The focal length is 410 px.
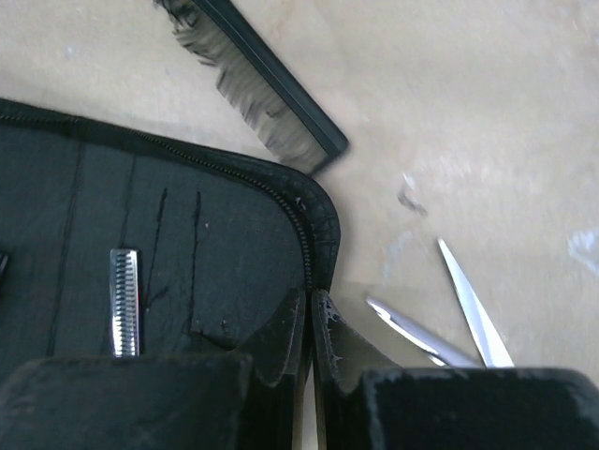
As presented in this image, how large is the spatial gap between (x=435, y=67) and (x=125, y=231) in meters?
0.135

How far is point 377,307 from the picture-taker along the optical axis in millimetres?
160

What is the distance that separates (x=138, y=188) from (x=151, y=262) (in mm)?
29

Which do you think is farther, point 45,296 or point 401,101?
point 45,296

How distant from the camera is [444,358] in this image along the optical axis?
0.157 meters

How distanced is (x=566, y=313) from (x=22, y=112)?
229mm

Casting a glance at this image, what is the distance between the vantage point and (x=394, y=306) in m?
0.159

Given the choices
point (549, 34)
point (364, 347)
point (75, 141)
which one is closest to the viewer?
point (364, 347)

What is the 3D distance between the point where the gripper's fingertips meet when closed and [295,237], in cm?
2.6

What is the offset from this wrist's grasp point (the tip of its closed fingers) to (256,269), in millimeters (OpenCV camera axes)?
(-21, -11, 13)

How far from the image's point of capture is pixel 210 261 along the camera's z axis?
0.162 m

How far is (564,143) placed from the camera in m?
0.144

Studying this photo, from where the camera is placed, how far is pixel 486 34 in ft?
0.470

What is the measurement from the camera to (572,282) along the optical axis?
0.149 metres

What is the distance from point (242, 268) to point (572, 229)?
126 mm

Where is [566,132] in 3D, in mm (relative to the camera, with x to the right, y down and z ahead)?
(97, -34, 143)

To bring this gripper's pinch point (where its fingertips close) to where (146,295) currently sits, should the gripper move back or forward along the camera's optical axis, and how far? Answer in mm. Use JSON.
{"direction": "forward", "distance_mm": 20}

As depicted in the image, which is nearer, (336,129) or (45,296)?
(336,129)

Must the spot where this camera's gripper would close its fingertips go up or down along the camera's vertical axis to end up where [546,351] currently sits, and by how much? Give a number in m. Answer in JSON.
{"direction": "down", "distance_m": 0.021}

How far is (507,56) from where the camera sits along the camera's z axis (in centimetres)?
14.3

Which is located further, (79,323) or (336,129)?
(79,323)

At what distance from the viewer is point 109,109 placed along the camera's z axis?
0.542ft

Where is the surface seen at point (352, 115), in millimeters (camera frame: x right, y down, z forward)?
(20, -41, 153)

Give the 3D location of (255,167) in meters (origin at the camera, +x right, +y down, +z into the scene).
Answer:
(-0.017, -0.022, 0.155)

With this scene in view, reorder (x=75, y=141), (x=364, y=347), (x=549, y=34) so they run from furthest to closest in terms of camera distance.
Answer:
(x=75, y=141)
(x=549, y=34)
(x=364, y=347)

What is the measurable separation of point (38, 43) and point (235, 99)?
8.4 cm

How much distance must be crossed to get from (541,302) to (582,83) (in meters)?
0.081
